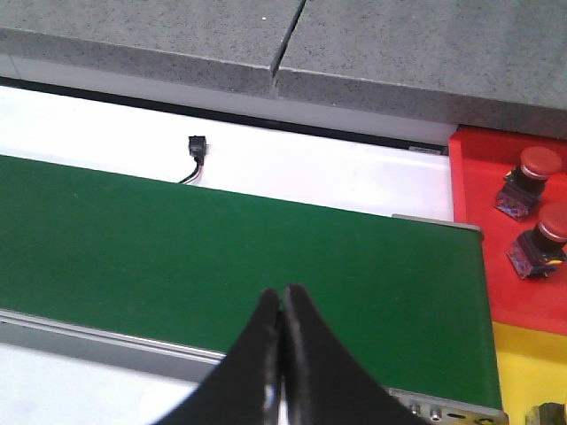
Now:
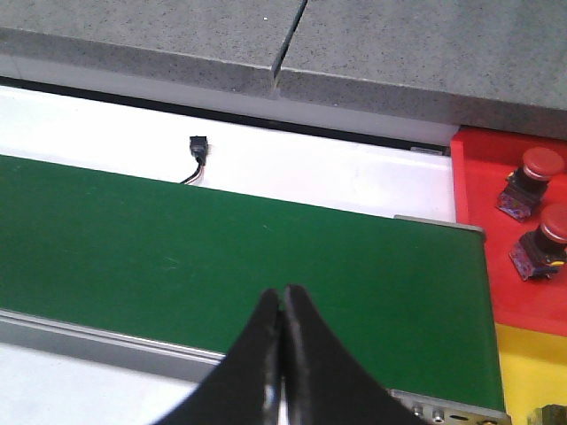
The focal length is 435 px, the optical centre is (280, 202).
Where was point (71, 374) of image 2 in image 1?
[71, 373]
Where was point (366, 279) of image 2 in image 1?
[365, 278]
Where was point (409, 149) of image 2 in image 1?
[408, 148]
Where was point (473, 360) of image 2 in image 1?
[471, 359]
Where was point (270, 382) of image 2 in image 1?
on the gripper
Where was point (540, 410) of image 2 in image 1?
[538, 408]
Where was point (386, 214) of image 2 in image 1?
[385, 213]
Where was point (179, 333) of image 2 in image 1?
[179, 333]
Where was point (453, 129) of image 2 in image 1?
[451, 129]
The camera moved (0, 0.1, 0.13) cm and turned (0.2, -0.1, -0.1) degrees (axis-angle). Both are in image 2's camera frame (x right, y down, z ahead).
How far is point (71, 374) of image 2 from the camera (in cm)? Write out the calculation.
Same point in image 1: (71, 373)
Lens distortion: small
Without the rotation = (71, 373) rotated by (-0.2, 0.1, 0.1) degrees = (71, 374)
Shift in x = 71 - 71 = 0 px, too small to triangulate
Estimated depth: about 35.7 cm
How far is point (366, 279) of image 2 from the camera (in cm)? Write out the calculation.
Same point in image 1: (365, 278)
Lens distortion: small
Without the rotation = (365, 278) rotated by (-0.2, 0.1, 0.1) degrees = (366, 280)
Shift in y = 280 - 279 = 1 px, too small to triangulate
Estimated depth: about 34.4 cm
